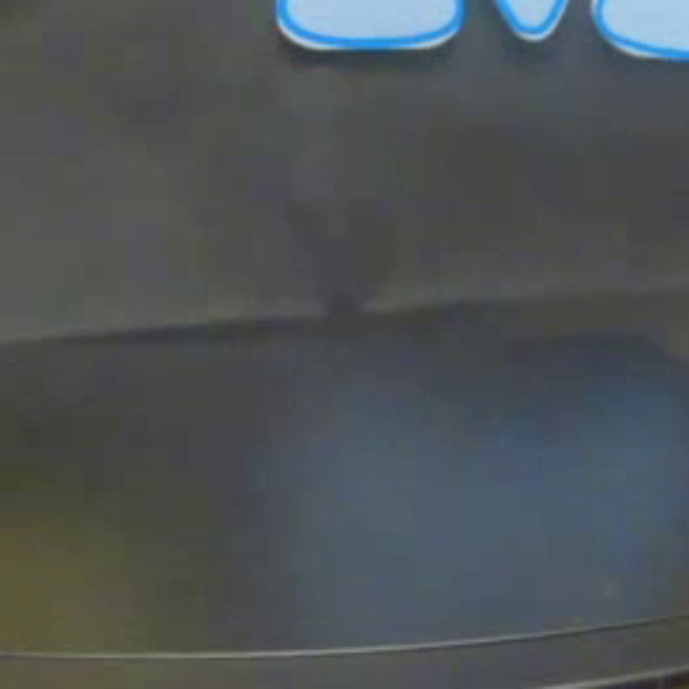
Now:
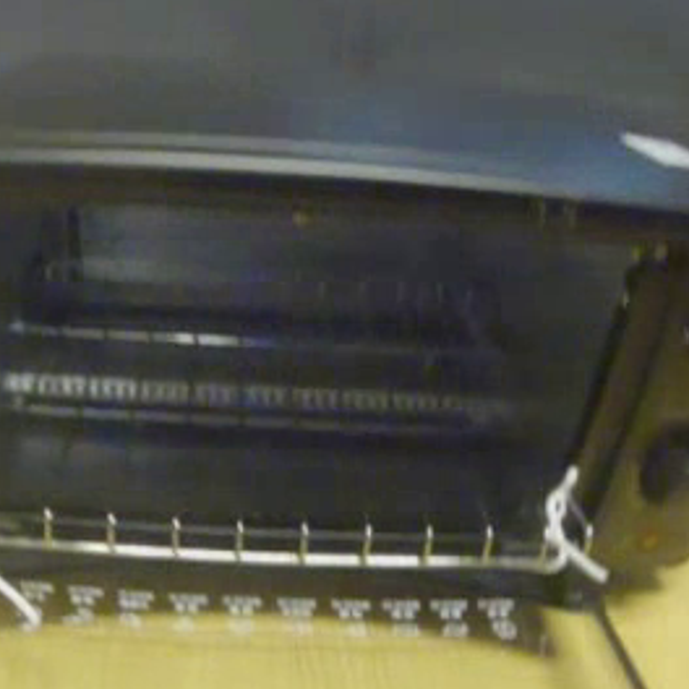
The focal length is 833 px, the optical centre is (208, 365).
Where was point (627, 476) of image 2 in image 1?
out of view
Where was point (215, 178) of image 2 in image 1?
out of view
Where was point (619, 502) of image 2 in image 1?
out of view
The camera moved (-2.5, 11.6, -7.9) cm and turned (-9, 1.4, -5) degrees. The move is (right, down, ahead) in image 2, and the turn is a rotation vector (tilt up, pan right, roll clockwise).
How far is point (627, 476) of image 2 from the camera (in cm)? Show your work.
Match in image 1: out of view, so can't triangulate
Depth by eye ~ 29.2 cm
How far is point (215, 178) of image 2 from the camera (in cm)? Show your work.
Match in image 1: out of view, so can't triangulate
Depth by eye ~ 24.4 cm
